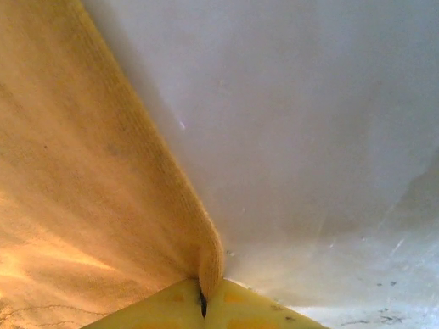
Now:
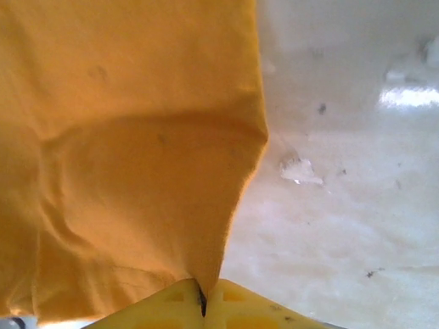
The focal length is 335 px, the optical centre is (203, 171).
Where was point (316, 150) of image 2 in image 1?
out of view
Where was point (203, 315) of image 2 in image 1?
on the gripper
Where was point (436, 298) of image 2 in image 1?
out of view
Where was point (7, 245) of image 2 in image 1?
out of view
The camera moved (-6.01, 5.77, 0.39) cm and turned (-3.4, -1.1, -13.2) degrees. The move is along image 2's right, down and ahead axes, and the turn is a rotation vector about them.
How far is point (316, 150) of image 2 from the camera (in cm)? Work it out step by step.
In image 1: out of view, so can't triangulate
Depth by eye ≈ 11.8 cm
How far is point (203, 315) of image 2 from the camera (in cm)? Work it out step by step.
In image 1: it moves with the camera, so can't triangulate
Depth by eye ≈ 7.1 cm
